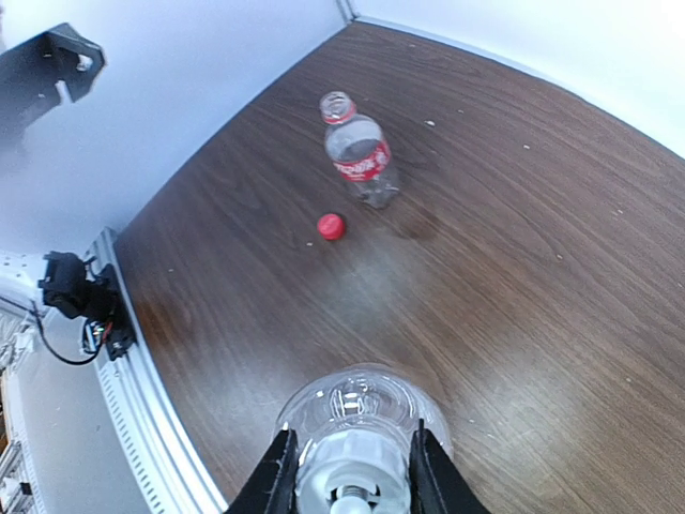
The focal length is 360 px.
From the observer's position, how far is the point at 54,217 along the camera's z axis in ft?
1.84

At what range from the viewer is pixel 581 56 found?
1.243 feet

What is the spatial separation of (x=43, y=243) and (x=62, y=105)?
290mm

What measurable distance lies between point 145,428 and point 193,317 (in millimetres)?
182

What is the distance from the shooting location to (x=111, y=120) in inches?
21.42

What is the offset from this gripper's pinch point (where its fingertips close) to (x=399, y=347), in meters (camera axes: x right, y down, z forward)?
(0.052, 0.041, 0.271)

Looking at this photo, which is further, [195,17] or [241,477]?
[195,17]

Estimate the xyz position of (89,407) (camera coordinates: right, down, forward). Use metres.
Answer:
(-0.438, 0.259, 0.470)

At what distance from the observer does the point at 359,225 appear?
0.44m

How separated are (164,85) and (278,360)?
0.54 metres

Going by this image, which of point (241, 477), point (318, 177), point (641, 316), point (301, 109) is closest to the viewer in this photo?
point (641, 316)

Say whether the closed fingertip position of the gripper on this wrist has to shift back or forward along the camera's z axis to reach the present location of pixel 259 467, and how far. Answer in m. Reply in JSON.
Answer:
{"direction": "back", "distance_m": 0.021}

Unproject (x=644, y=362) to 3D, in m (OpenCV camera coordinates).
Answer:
(0.292, 0.106, 0.263)

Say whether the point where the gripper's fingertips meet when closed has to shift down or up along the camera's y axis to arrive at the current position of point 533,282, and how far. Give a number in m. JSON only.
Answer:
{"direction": "up", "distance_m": 0.026}

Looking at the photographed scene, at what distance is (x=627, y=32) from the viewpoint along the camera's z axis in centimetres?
29.3

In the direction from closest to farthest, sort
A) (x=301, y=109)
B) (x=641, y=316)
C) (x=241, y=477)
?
(x=641, y=316), (x=241, y=477), (x=301, y=109)

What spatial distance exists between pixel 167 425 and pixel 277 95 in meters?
0.59

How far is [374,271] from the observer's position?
411 millimetres

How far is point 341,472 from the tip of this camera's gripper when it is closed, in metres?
0.01

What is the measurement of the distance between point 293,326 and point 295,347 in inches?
1.03

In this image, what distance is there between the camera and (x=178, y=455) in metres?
0.39

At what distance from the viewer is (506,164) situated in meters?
0.41

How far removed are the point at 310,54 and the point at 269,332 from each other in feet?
1.85

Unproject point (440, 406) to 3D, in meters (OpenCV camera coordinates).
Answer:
(0.090, 0.146, 0.323)

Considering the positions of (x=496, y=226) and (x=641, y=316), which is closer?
(x=641, y=316)

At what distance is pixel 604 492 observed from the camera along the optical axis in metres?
0.23
